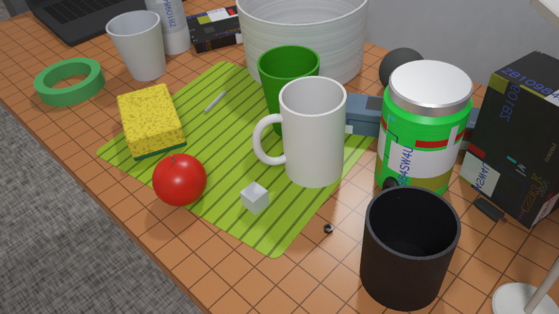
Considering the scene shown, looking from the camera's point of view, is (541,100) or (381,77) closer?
(541,100)

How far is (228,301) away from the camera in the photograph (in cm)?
42.3

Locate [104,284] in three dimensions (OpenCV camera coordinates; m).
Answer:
(-0.524, 0.382, 1.290)

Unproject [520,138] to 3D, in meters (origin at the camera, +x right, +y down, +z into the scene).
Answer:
(0.233, -0.018, 0.416)

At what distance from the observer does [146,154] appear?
575 mm

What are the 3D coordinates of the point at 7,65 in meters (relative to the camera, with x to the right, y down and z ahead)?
(-0.495, -0.166, 0.783)

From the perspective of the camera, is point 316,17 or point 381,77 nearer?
point 381,77

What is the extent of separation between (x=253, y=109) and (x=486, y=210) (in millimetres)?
338

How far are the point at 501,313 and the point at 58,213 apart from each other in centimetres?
148.1

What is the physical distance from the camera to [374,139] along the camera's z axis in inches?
22.56

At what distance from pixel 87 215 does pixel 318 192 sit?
3.983 feet

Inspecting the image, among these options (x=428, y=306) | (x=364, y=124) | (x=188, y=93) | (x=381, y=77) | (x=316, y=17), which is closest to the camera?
(x=428, y=306)

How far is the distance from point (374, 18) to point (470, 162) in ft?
1.877

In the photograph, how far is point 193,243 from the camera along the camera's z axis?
1.561 feet

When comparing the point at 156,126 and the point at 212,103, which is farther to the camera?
the point at 212,103

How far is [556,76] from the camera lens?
15.74 inches

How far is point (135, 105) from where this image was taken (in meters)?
0.604

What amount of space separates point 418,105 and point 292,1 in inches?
16.94

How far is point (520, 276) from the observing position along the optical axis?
420mm

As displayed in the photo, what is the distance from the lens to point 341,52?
619mm

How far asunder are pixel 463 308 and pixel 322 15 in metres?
0.540

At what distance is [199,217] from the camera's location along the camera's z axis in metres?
0.501

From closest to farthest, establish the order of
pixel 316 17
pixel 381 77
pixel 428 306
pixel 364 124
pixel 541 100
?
pixel 541 100 → pixel 428 306 → pixel 364 124 → pixel 381 77 → pixel 316 17
